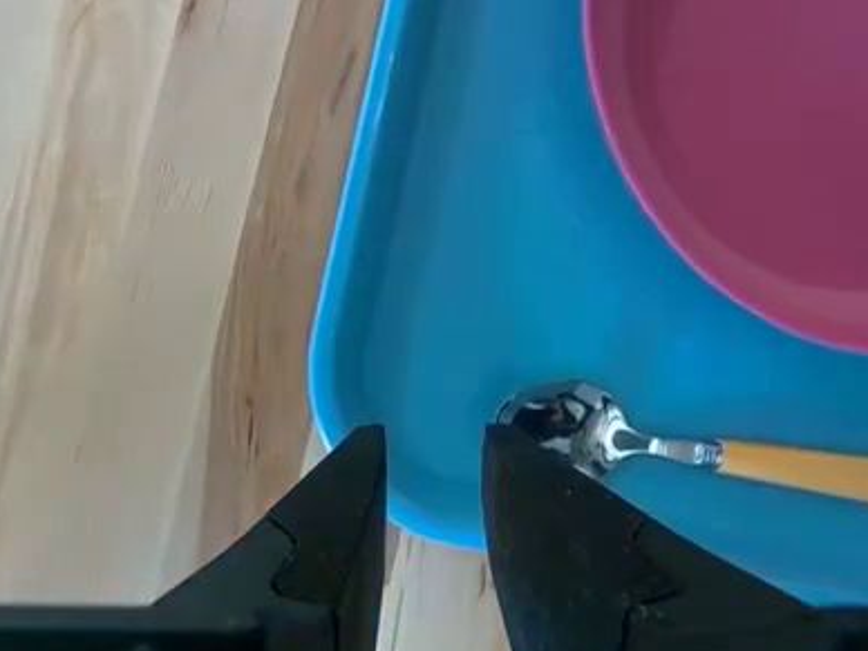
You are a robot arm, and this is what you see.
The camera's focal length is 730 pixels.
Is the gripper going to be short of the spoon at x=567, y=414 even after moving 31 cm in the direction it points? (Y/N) N
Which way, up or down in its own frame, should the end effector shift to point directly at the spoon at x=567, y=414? Down
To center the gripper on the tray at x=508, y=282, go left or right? Right
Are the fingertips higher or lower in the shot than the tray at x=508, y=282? Lower
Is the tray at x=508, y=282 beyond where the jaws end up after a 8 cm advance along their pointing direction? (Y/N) Y
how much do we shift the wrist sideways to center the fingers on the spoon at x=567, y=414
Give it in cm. 6.2 cm right
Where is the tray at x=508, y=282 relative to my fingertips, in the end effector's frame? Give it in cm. 4.3 cm right / 2.5 cm down / 18.6 cm forward
